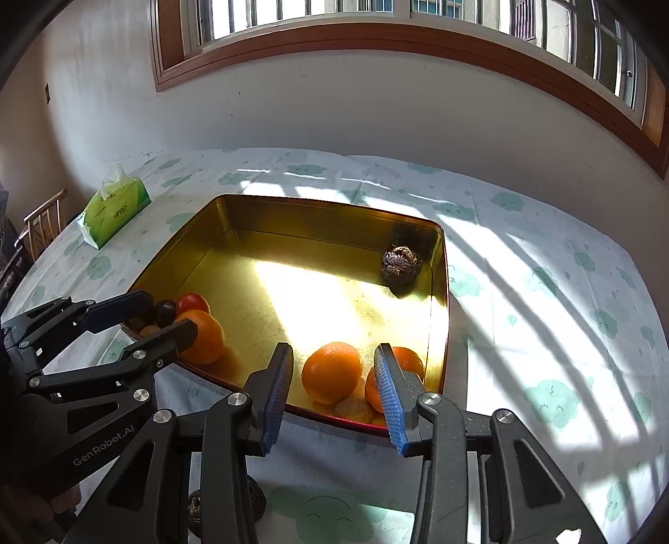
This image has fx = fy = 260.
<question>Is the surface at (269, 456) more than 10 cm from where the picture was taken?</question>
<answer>yes</answer>
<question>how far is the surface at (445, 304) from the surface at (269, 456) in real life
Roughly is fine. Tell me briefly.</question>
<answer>They're about 15 cm apart.</answer>
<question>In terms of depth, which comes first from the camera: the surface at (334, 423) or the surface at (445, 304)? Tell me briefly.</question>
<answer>The surface at (334, 423) is nearer.</answer>
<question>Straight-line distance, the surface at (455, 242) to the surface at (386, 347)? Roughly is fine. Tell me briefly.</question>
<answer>The distance is about 21 cm.</answer>
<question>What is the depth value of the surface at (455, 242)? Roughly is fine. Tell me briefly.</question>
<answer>27 cm.</answer>
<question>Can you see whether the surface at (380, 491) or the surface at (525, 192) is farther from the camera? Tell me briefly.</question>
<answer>That would be the surface at (525, 192).</answer>
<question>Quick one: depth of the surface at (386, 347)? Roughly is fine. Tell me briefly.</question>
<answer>About 11 cm from the camera.</answer>
